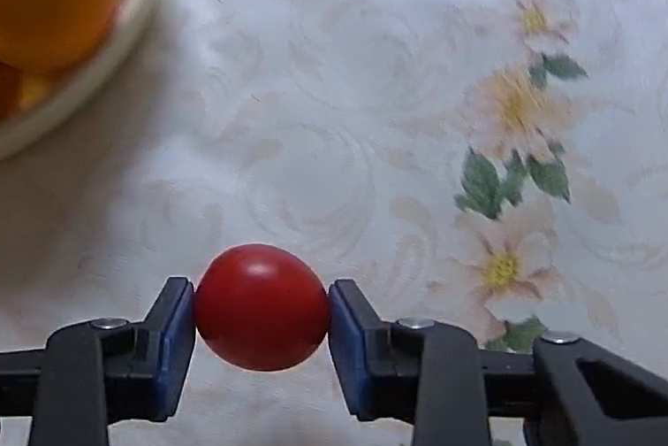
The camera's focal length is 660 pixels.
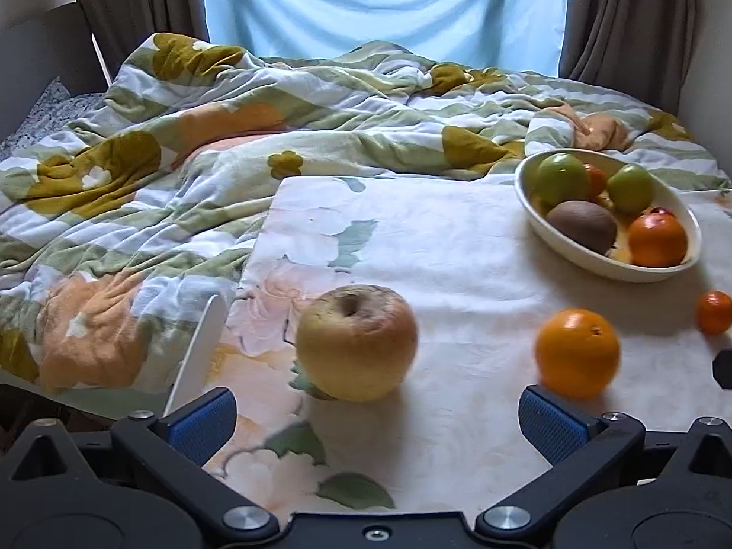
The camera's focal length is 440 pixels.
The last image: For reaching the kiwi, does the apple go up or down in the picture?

up

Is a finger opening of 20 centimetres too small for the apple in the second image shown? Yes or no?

no

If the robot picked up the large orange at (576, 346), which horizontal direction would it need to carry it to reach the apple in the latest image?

left

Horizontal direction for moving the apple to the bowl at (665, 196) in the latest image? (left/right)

right

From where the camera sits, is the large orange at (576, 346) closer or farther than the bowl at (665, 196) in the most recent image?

closer

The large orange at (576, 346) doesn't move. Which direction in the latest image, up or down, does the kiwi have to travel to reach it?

down

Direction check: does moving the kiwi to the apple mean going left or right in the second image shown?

left

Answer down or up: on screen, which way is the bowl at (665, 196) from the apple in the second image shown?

up

